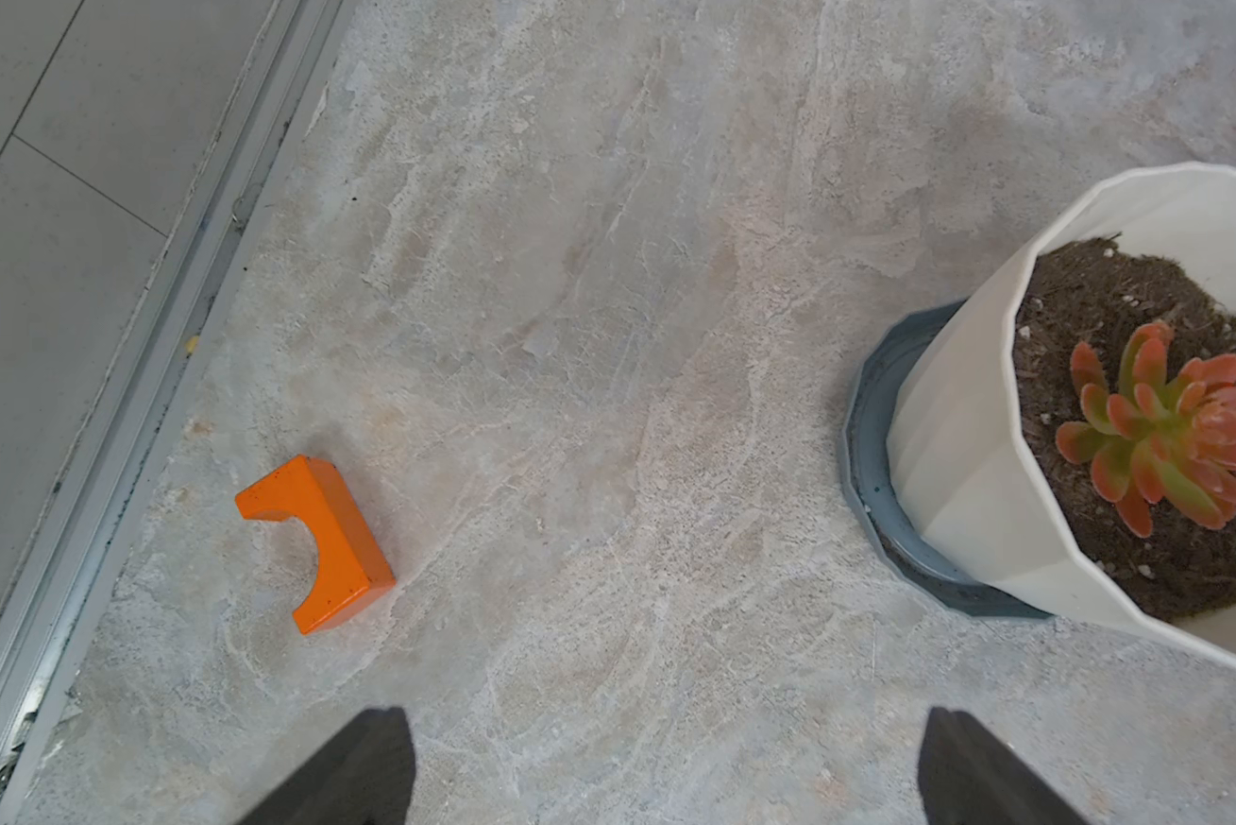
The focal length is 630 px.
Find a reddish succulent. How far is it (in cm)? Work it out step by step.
Pixel: (1162, 437)
Edge pixels: (1120, 515), (1187, 363)
Apparent size = √((1187 - 1120)² + (515 - 363)²) = 166 px
True size ≈ 5.2 cm
Depth = focal length × true size / apparent size = 630 × 5.2 / 166 = 19.7 cm
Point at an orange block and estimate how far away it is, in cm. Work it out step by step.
Pixel: (300, 492)
Edge pixels: (278, 468), (352, 614)
Apparent size = √((352 - 278)² + (614 - 468)²) = 164 px
True size ≈ 6.3 cm
Depth = focal length × true size / apparent size = 630 × 6.3 / 164 = 24.2 cm
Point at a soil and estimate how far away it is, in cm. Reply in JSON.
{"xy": [1188, 571], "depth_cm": 21.0}
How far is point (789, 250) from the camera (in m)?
0.321
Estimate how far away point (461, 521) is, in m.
0.281
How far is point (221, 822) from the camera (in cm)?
24.8
